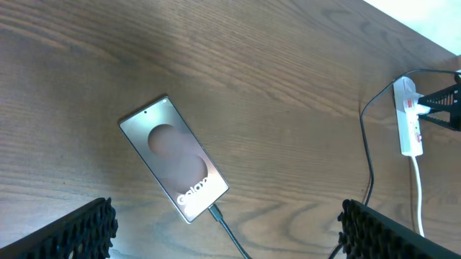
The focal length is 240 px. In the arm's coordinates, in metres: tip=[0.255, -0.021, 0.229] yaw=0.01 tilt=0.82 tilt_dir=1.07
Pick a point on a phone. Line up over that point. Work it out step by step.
Phone: pixel (157, 132)
Spot straight below the gripper: (145, 192)
Offset right in the image ≈ 0.008 m
Offset up in the image ≈ 0.080 m
Image right, in the arm's axes = (cos(yaw), sin(yaw)) = (cos(0.01), sin(0.01)) = (1.000, 0.010)
Image up, in the arm's axes = (-sin(yaw), cos(yaw)) = (-0.010, 1.000)
Move = offset right · image right + offset up · image up = 0.008 · (1.000, 0.010) + 0.080 · (-0.010, 1.000) = (0.007, 0.080) m
New position = tip + move = (0.255, -0.021) + (0.007, 0.080) = (0.262, 0.059) m
Distance to move = √(0.007² + 0.080²) = 0.080 m
Lined up already (within 0.02 m)? 0.080 ≥ 0.02, so no
